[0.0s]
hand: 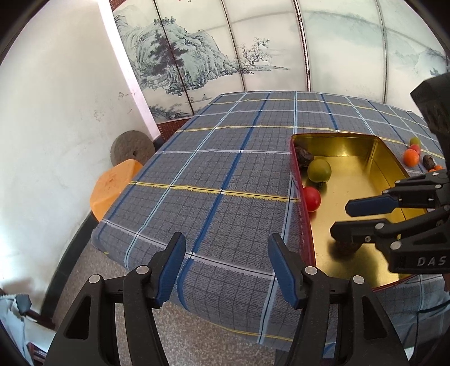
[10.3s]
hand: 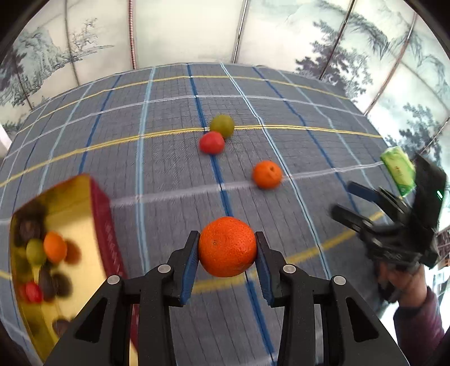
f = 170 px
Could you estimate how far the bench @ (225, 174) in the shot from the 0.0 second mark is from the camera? Approx. 29.7 cm
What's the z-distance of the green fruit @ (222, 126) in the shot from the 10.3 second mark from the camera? Approx. 23.6 cm
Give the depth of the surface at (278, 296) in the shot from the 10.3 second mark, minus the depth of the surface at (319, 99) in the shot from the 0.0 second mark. -41.5 cm
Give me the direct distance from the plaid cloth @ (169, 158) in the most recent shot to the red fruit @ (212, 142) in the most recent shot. Approx. 6.4 cm
